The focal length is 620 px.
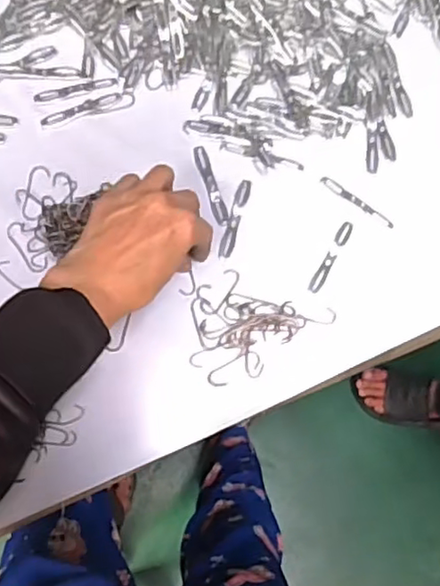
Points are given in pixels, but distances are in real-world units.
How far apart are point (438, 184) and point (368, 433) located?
0.80 metres

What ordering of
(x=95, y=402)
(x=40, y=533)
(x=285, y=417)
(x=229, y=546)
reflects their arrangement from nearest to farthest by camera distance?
(x=95, y=402)
(x=40, y=533)
(x=229, y=546)
(x=285, y=417)

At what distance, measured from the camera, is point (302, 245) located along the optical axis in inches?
20.51

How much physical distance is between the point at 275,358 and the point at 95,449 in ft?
0.51

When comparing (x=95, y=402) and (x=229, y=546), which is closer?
(x=95, y=402)

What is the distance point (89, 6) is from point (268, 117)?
175 mm

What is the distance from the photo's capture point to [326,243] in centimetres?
52.4

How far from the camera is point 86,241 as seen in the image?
40.4cm

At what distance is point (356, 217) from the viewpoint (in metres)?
0.53

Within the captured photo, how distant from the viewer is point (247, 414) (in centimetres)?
46.8

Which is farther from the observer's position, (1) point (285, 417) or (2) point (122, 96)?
(1) point (285, 417)

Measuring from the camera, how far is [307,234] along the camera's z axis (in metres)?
0.53

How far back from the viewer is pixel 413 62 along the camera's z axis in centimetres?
59.0

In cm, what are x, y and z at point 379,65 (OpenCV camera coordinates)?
(13.0, -18.4, 58.0)

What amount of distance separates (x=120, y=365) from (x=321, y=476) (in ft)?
2.83

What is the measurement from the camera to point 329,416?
4.095ft

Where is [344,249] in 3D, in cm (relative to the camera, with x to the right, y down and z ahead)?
(9.7, -3.0, 52.3)

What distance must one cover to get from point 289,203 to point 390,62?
15.8 cm

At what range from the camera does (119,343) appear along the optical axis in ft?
1.54

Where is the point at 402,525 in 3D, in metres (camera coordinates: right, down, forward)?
(0.361, 0.469, 1.218)

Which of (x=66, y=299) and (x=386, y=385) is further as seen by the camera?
(x=386, y=385)

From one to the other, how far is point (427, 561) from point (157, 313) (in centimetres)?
100.4

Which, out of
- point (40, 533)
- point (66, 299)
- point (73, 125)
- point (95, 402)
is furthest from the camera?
point (40, 533)
